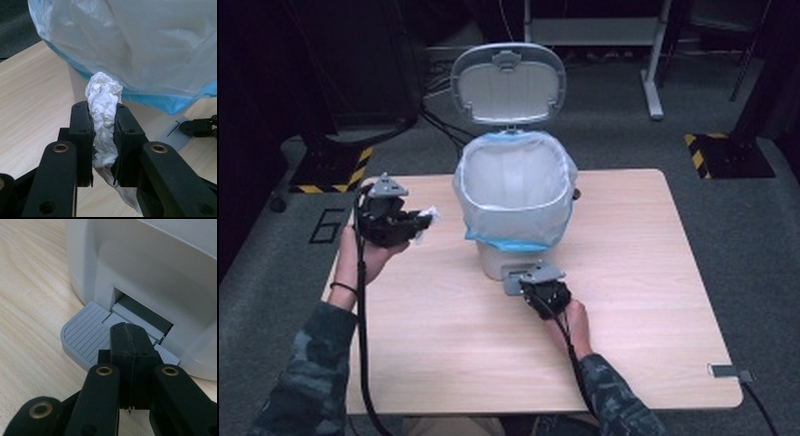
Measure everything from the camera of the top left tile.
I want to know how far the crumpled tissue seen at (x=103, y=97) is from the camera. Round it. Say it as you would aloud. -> four inches
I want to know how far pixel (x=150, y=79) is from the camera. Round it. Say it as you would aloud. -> six inches
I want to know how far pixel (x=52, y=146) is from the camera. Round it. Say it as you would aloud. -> three inches
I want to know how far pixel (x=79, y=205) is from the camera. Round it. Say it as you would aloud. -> eleven inches
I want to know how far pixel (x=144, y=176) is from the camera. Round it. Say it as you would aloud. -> three inches
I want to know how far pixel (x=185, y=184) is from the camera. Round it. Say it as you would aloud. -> two inches
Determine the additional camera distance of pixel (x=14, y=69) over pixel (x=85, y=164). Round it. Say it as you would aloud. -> thirteen inches
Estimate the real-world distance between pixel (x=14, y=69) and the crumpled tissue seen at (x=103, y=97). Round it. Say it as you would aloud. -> fourteen inches
